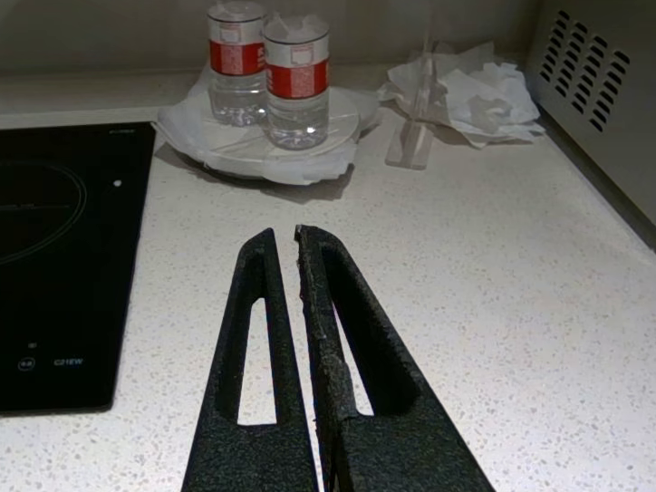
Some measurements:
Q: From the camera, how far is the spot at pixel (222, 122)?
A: approx. 63.3 centimeters
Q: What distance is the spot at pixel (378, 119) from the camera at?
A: approx. 71.9 centimeters
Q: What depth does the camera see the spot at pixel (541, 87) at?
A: approx. 71.7 centimeters
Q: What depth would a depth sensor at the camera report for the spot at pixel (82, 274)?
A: approx. 47.7 centimeters
